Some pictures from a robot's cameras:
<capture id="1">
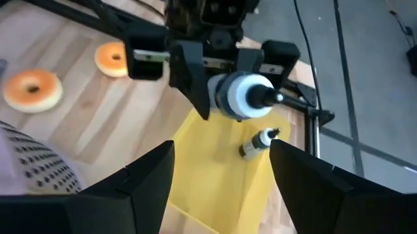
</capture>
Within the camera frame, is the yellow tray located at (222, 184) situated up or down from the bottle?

down

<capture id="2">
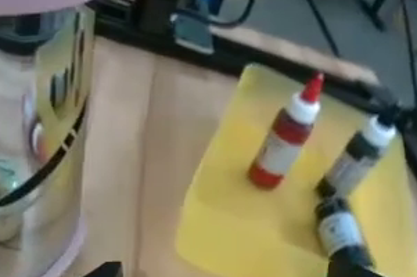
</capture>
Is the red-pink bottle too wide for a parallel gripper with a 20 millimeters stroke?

yep

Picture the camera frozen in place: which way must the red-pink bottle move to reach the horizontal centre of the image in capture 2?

left

